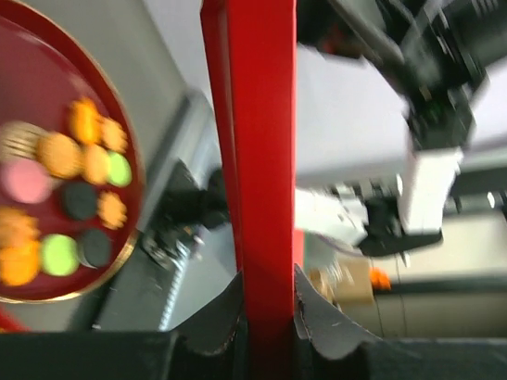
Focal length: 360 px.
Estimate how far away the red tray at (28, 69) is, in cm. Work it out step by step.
Actual span ~ 30.0 cm
Opposite edges: (55, 24), (55, 299)
Span in the image = 299 - 24 = 275 px
Distance from the camera = focal length * actual span / span in the image = 360 * 30.0 / 275 = 39.3 cm
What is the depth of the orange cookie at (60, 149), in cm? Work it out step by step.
Actual span ~ 4.9 cm
Opposite edges: (60, 133), (60, 177)
Span in the image = 177 - 133 = 44 px
Distance from the camera = focal length * actual span / span in the image = 360 * 4.9 / 44 = 40.1 cm
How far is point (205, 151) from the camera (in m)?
0.771
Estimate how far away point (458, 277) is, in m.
3.818
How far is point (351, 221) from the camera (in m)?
0.573
